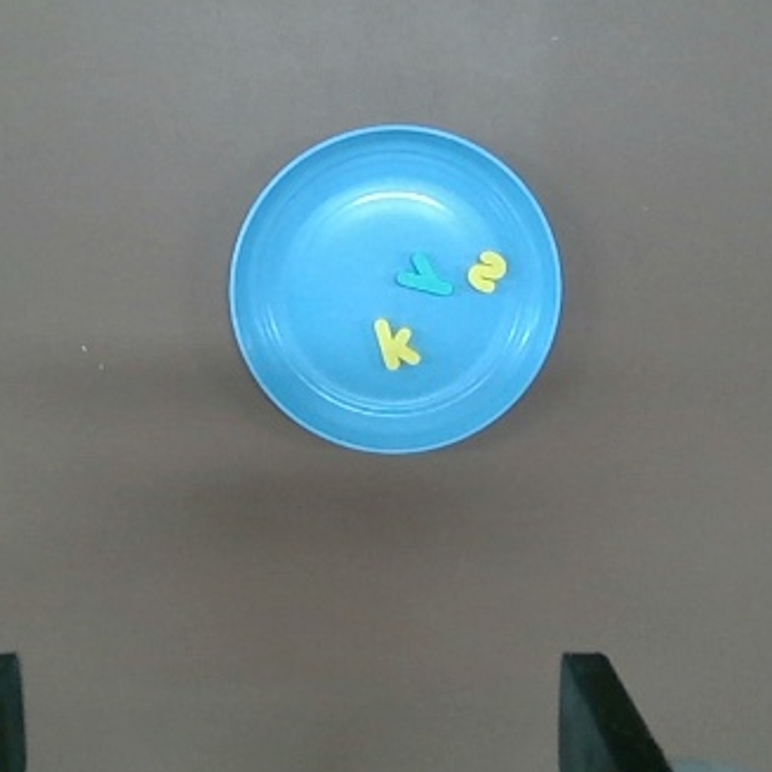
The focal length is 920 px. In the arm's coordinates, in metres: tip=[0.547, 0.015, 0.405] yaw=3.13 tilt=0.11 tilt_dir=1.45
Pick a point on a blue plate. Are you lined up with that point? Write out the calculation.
Blue plate: pixel (394, 281)
Where the gripper would land: (341, 302)
Gap right in the picture: about 0.033 m
Gap up in the picture: about 0.012 m
Picture right, in the arm's axes = (cos(yaw), sin(yaw)) = (cos(3.13), sin(3.13)) = (-1.000, 0.012)
Picture up, in the arm's axes = (-sin(yaw), cos(yaw)) = (-0.012, -1.000)
Move = gap right * picture right + gap up * picture up = 0.033 * (-1.000, 0.012) + 0.012 * (-0.012, -1.000) = (-0.033, -0.012) m
Goal = tip + move = (0.547, 0.015) + (-0.033, -0.012) = (0.514, 0.003) m
Length of the move = sqrt((-0.033)^2 + (-0.012)^2) = 0.035 m
Lined up (within 0.02 m)? 0.035 >= 0.02, so no
